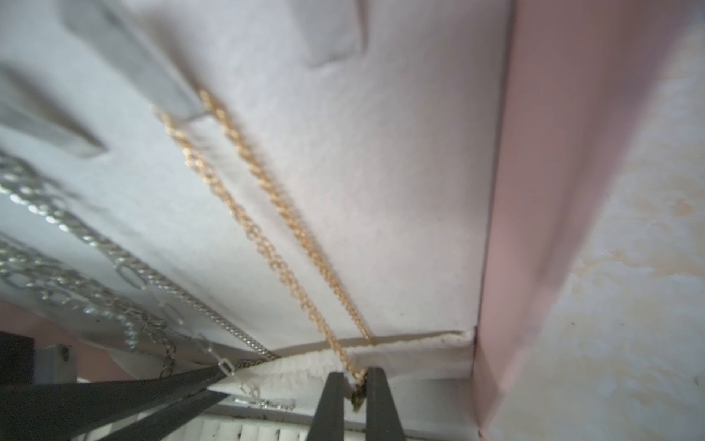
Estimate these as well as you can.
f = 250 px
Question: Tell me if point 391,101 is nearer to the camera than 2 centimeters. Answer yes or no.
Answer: No.

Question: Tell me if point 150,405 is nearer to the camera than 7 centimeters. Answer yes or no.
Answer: No.

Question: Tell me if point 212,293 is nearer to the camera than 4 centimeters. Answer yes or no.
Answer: No.

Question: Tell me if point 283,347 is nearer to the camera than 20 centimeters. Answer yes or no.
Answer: Yes.

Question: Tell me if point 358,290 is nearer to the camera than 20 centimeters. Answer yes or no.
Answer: Yes.

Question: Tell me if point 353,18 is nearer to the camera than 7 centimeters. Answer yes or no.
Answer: Yes.

